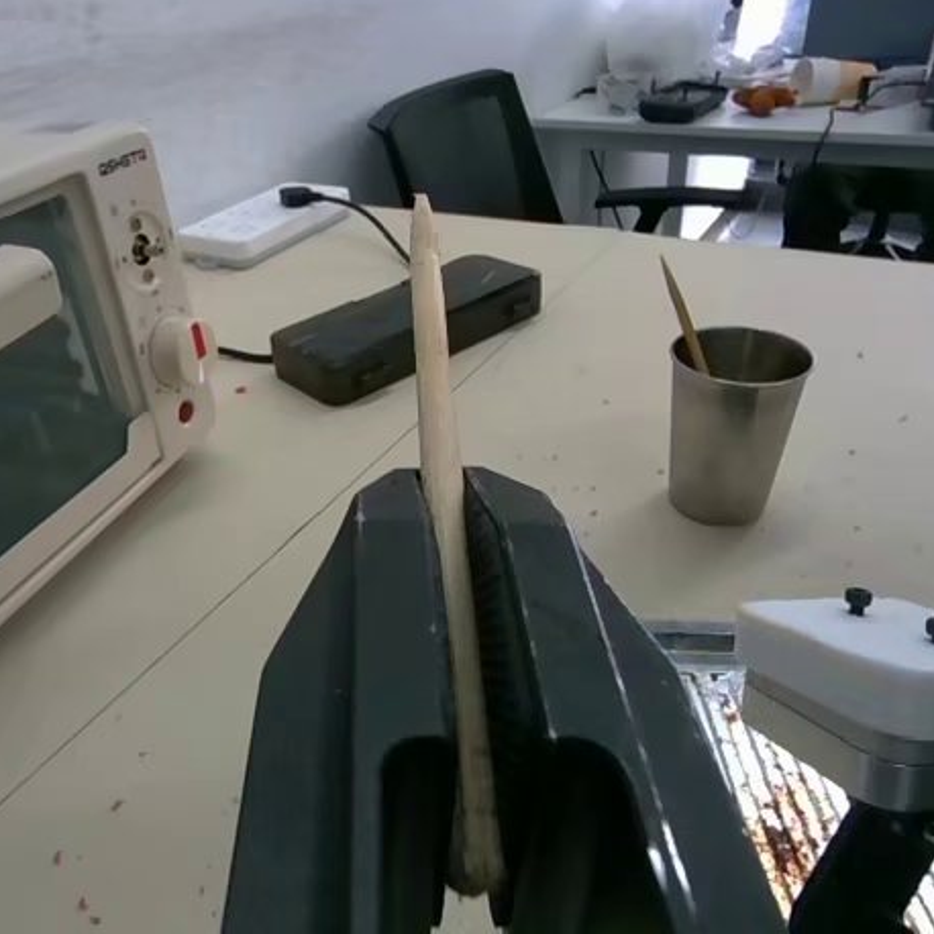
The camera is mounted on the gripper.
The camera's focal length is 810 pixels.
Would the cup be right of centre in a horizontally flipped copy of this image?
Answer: no
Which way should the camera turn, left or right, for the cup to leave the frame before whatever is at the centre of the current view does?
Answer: left
